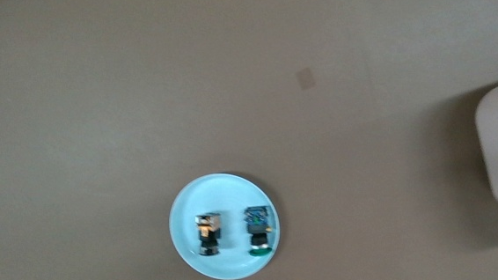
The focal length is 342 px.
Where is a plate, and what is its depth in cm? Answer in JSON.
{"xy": [189, 244], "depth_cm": 59.9}
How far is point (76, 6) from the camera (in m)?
0.546
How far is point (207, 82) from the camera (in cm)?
54.7
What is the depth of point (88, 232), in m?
0.615
